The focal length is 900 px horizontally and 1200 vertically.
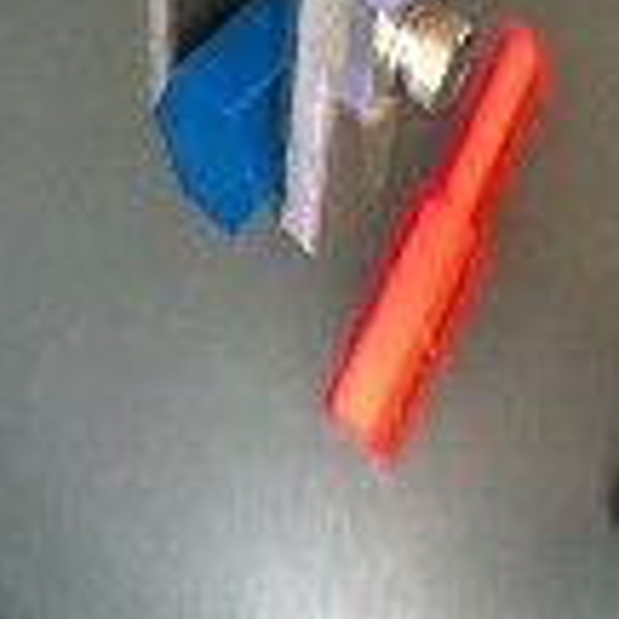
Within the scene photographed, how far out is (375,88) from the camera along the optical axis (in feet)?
0.40

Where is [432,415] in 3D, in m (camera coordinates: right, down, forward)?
(0.035, 0.023, 0.270)

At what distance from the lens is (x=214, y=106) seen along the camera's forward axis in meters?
0.14

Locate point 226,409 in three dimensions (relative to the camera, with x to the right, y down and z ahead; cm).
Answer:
(-2.6, 2.4, 28.0)

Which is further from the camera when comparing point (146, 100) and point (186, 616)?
point (146, 100)

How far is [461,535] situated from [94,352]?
12.3cm

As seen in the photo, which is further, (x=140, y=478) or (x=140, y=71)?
(x=140, y=71)

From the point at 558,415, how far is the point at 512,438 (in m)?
0.01

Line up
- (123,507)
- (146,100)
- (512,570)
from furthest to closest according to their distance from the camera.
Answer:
(146,100) > (123,507) > (512,570)

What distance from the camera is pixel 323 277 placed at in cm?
28.3

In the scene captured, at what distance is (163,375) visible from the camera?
0.28m

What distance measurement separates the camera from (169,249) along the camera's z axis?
29.3 cm

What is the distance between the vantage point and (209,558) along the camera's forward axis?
10.73 inches

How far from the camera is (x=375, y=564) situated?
26.5 centimetres

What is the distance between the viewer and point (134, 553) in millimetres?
276

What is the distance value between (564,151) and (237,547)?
13.3 cm

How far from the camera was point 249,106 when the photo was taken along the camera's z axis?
0.14 metres

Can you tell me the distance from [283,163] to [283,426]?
140 millimetres

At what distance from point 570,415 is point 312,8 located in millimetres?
170

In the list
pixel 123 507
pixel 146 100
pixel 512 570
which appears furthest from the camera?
pixel 146 100

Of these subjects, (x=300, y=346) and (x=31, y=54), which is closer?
(x=300, y=346)

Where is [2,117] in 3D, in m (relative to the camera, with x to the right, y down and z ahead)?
(-0.110, -0.052, 0.313)

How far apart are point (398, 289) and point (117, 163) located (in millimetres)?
106
